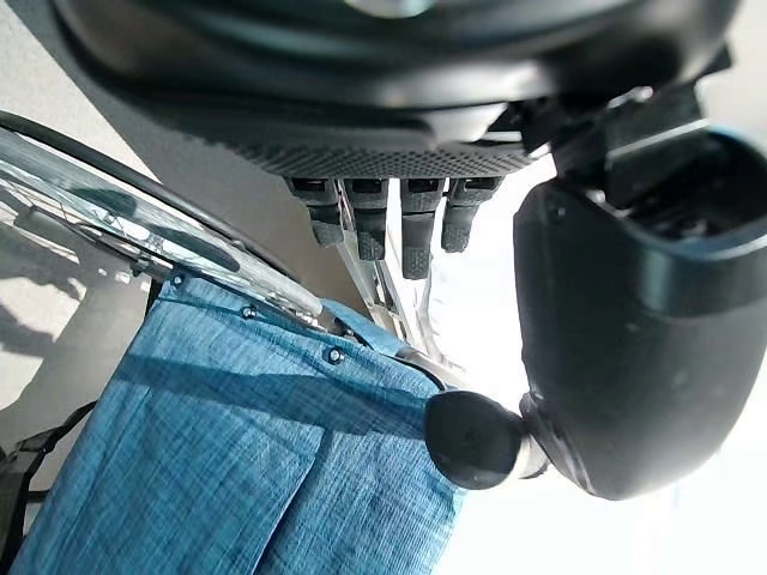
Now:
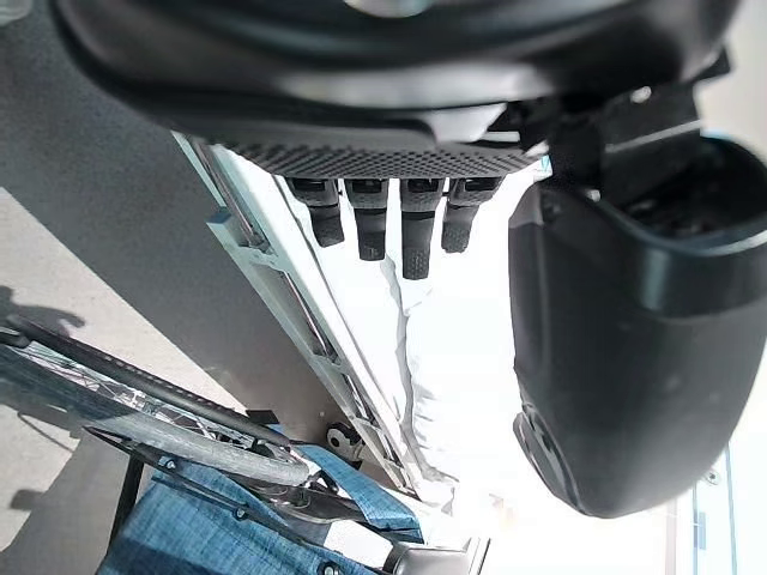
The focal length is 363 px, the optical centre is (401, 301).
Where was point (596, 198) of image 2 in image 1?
on the gripper
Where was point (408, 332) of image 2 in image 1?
hidden
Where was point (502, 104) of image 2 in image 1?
on the gripper
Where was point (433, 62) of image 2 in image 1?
on the gripper
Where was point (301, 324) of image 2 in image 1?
hidden
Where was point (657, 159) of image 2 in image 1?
on the gripper
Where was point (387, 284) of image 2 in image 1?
hidden
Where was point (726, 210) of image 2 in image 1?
on the gripper
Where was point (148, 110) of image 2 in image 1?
on the gripper
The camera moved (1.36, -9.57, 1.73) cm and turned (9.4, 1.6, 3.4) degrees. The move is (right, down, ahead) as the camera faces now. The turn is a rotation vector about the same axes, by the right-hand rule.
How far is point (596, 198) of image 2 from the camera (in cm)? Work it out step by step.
Match in image 1: it moves with the camera, so can't triangulate
Depth ≈ 5.5 cm
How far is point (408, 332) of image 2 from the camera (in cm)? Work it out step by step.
Match in image 1: hidden, so can't triangulate
Depth ≈ 47.7 cm
